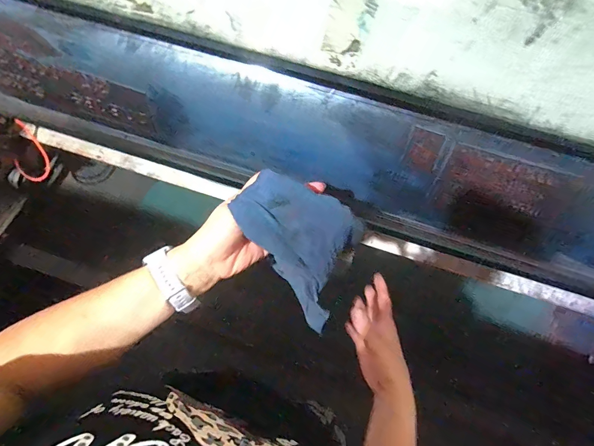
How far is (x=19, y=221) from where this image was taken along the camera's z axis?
140.7cm

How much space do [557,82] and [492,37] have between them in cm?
7.2

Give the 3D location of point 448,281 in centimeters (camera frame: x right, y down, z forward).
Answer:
(52.2, 20.2, 114.7)

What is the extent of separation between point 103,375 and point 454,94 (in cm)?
43.9

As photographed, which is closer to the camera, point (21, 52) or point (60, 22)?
point (60, 22)

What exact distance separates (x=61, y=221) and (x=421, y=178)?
5.448 ft

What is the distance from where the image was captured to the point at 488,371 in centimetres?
107.5

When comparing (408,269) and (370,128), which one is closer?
(370,128)

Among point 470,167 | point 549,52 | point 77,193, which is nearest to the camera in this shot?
point 549,52

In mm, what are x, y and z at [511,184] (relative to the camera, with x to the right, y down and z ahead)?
(264, -48, 411)

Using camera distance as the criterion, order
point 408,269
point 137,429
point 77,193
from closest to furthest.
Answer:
point 137,429, point 408,269, point 77,193

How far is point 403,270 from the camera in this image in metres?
1.24

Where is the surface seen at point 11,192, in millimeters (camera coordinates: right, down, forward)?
(-1147, -122, 1339)

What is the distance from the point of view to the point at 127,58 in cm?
45.6

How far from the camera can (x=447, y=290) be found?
3.798 ft

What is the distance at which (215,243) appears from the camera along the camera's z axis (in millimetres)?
345

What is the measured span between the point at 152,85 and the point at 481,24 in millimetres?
414

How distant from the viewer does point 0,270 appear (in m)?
1.41

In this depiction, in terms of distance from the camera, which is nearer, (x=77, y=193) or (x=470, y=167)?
(x=470, y=167)

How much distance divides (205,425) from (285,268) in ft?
0.53

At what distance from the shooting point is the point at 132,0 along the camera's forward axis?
0.35m

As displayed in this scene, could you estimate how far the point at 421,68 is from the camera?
0.31 m

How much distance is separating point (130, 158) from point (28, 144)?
400 mm
